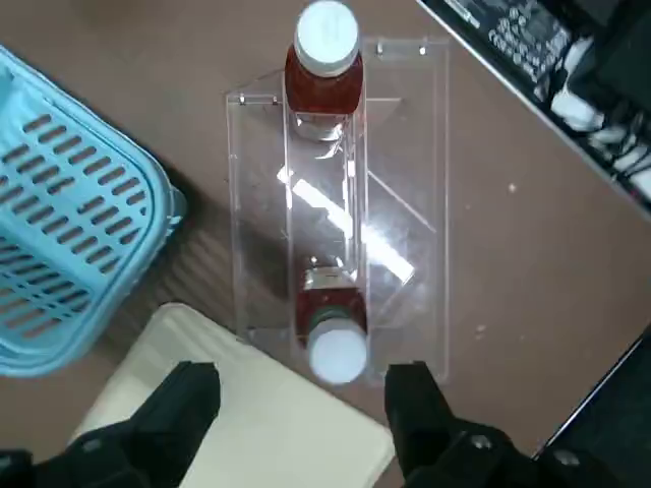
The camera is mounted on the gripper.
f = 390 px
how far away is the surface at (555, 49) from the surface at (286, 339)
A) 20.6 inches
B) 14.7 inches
A) 20.6 inches
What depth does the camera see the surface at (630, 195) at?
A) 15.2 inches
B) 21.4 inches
B) 21.4 inches
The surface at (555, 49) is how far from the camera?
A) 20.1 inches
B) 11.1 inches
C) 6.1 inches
A) 20.1 inches
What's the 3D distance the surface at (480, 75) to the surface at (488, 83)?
0.6 inches.
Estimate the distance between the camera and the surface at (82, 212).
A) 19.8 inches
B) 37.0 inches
A) 19.8 inches
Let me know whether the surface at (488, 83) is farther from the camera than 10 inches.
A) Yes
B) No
A) Yes
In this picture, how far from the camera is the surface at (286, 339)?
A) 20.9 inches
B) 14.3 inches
A) 20.9 inches
